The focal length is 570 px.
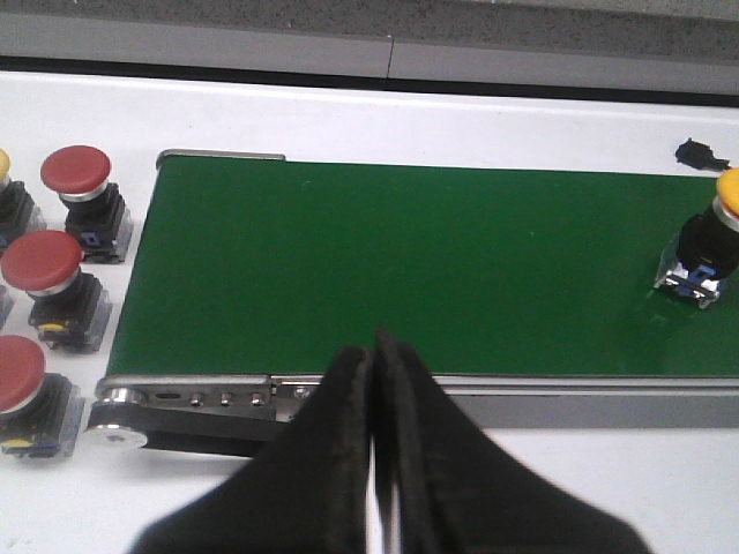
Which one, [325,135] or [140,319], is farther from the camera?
[325,135]

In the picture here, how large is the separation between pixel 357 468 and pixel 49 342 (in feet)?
1.115

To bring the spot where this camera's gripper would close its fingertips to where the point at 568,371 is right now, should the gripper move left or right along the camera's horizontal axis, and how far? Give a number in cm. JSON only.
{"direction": "right", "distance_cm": 10.3}

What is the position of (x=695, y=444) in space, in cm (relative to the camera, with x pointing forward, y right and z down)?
(35.5, 20.0, 11.8)

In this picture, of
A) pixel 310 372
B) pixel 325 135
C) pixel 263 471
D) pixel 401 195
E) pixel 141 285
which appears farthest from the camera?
pixel 325 135

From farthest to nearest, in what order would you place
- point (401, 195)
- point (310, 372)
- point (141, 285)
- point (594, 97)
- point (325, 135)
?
point (594, 97) > point (325, 135) > point (401, 195) > point (141, 285) > point (310, 372)

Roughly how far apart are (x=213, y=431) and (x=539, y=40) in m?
0.417

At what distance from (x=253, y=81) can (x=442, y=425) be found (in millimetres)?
495

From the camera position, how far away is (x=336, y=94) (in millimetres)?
522

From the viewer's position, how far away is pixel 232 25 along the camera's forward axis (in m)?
0.475

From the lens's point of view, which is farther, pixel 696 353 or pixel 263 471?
pixel 696 353

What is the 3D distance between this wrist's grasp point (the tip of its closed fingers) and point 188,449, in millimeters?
197

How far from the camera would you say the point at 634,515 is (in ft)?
1.064

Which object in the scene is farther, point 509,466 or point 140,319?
point 140,319

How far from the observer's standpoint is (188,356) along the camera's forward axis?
0.280 metres

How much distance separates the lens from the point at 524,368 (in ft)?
0.969

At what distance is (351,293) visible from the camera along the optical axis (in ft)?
1.026

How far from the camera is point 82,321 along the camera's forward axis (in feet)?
1.085

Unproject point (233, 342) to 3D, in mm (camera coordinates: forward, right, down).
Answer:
(287, -69, 45)

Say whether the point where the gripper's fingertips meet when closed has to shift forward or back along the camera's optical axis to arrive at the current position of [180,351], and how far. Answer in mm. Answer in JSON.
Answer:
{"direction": "forward", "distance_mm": 165}

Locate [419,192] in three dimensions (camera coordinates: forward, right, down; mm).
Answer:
(364, 31, -40)

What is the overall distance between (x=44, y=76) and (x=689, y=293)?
52.1cm

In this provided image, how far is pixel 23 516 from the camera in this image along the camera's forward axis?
293 millimetres

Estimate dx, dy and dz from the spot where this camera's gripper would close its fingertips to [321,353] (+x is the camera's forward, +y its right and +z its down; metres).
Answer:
(0.172, -0.024, 0.018)

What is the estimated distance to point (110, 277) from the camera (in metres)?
0.388

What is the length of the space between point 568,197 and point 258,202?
201 mm

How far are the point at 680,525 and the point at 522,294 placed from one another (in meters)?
0.157
